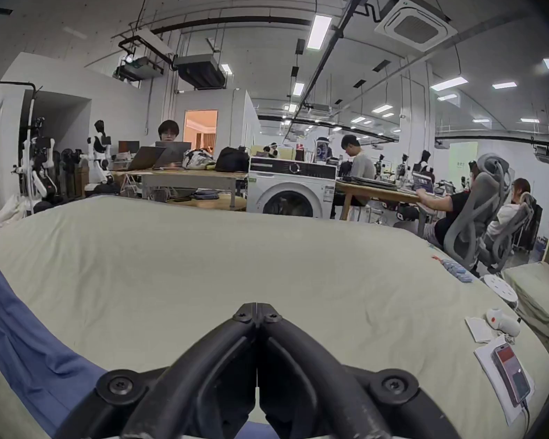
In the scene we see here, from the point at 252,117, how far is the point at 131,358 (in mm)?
7959

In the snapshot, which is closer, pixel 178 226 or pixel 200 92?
pixel 178 226

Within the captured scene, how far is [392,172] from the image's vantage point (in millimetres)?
5654

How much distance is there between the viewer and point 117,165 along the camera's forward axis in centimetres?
333.6

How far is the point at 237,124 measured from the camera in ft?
18.57

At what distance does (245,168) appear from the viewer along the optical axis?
128.7 cm

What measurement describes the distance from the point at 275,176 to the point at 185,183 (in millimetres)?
644

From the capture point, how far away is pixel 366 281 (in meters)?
0.46

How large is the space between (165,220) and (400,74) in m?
7.83

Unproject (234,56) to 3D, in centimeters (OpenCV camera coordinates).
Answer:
(-138.5, -623.3, 575.8)

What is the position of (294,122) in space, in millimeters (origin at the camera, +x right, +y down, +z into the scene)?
(885, -3998, 7532)

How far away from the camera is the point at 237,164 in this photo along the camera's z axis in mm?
1246

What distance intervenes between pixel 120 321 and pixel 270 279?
1.042 feet

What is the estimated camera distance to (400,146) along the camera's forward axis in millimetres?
5457

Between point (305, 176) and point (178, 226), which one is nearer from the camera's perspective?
point (178, 226)

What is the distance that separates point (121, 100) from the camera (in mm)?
3582

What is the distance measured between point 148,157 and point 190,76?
468.7 centimetres

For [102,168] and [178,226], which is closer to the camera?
[178,226]

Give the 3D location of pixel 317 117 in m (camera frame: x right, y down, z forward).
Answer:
(1.915, -4.403, 7.734)

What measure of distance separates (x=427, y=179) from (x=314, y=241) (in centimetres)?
166.3

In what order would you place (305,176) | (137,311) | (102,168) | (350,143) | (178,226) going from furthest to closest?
(102,168) > (350,143) > (305,176) > (178,226) > (137,311)

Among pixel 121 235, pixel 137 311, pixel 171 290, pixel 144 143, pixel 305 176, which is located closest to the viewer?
pixel 137 311

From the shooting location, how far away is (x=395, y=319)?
1.040ft
